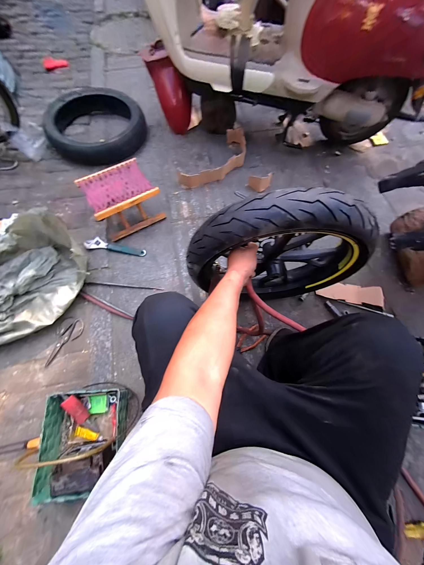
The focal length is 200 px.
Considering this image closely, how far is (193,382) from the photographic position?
0.931ft

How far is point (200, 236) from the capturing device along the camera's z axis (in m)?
0.512

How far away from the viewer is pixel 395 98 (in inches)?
43.98

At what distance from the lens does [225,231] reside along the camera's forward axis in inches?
17.90

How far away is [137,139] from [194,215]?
0.660 metres

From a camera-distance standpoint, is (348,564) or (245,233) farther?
(245,233)

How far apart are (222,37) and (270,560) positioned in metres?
1.629

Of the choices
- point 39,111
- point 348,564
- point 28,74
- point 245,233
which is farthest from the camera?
point 28,74

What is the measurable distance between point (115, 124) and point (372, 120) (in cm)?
162.4

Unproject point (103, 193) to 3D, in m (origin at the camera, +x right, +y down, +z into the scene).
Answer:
(-0.475, -0.390, 0.893)

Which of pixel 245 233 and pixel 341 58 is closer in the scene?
pixel 245 233

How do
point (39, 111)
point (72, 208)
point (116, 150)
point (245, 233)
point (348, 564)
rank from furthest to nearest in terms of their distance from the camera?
point (39, 111) > point (116, 150) > point (72, 208) > point (245, 233) > point (348, 564)

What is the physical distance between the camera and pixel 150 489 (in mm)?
171

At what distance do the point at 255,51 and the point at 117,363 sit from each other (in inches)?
59.29

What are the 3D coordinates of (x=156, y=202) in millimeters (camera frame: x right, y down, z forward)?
(-304, -440, 1114)

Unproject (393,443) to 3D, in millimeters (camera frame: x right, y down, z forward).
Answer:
(307, 273, 344)

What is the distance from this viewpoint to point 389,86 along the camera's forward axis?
102.9 centimetres

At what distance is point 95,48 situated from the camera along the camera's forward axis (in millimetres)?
1740

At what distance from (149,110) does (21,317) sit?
1540 millimetres

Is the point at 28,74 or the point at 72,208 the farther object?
the point at 28,74

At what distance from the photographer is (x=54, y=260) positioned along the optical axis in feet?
2.853

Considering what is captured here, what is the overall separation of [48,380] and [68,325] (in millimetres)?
208

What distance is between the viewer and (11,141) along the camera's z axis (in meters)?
1.112
